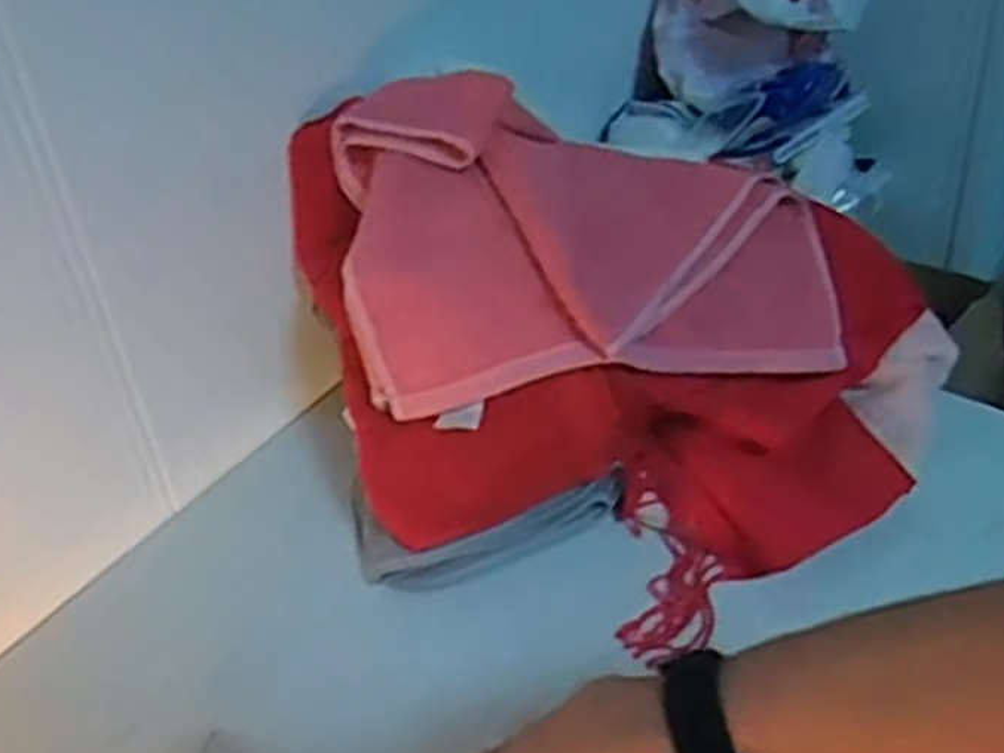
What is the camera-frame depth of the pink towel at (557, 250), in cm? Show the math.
Opposite edges: (343, 266), (829, 266)
Actual span across the line of sight ≈ 32.2 cm
Span in the image = 829 - 343 = 486 px
Focal length ≈ 1100 px
Depth = focal length · actual span / span in the image = 1100 · 32.2 / 486 = 72.9 cm
